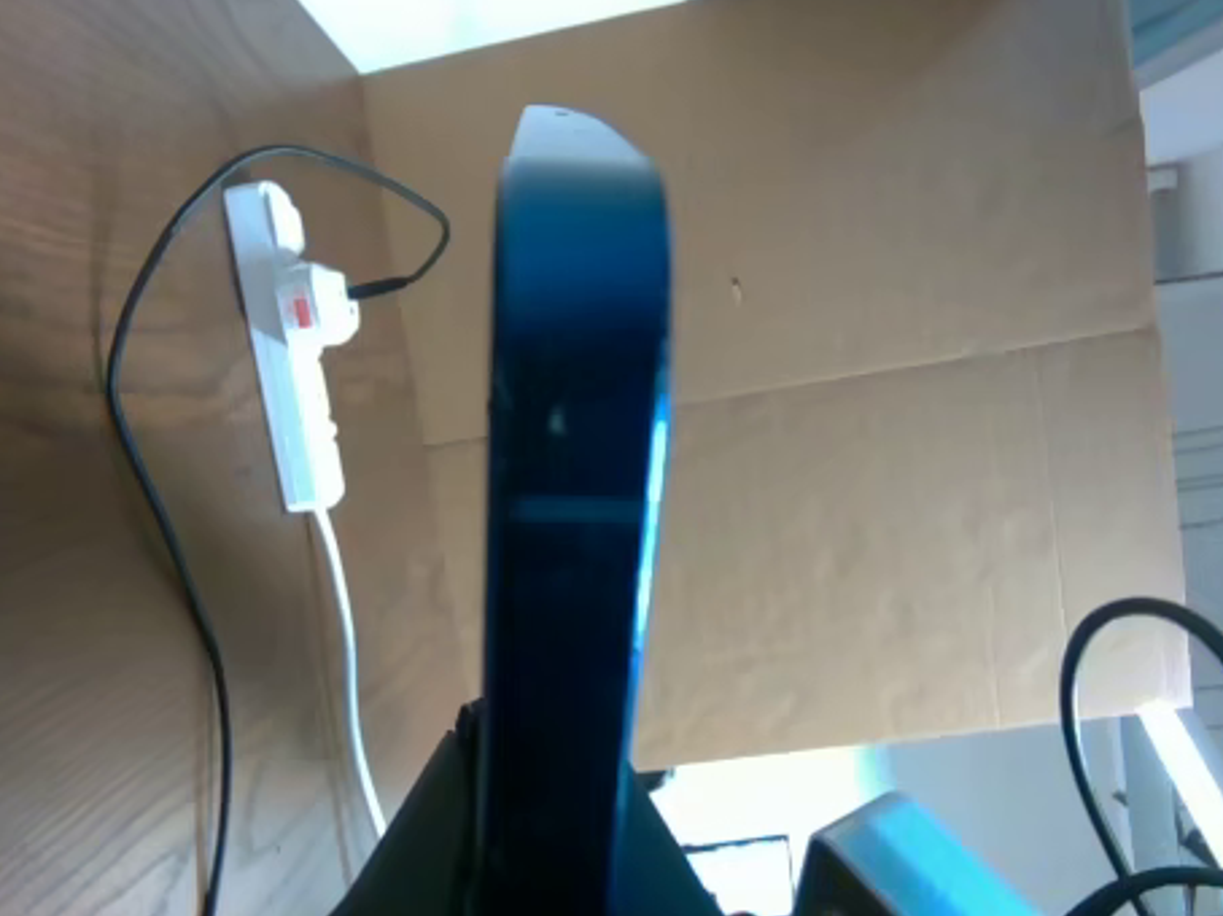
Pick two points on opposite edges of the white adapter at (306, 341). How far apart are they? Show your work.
Real size: about 20.5 cm
Endpoints: (274, 184), (339, 497)
Size in pixels = sqrt((339 - 274)^2 + (497 - 184)^2) = 320 px
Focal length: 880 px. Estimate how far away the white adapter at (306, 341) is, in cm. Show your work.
Depth = focal length * real size / size in pixels = 880 * 20.5 / 320 = 56.4 cm
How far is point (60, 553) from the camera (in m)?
0.33
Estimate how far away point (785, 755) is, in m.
0.98
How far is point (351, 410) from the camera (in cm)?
73.6
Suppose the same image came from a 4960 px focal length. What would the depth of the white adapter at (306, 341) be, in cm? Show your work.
Depth = focal length * real size / size in pixels = 4960 * 20.5 / 320 = 317.8 cm
